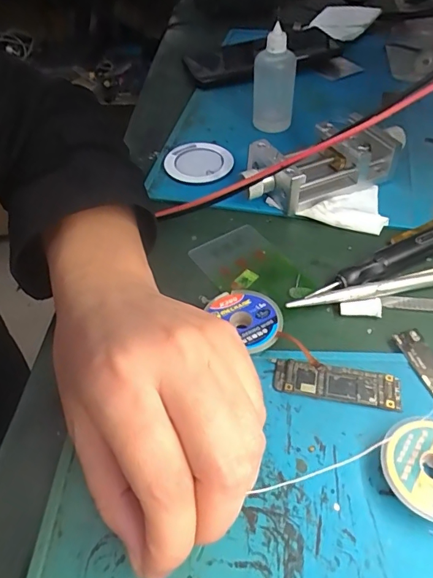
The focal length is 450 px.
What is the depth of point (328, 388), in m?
0.231
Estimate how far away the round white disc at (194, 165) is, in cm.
37.5
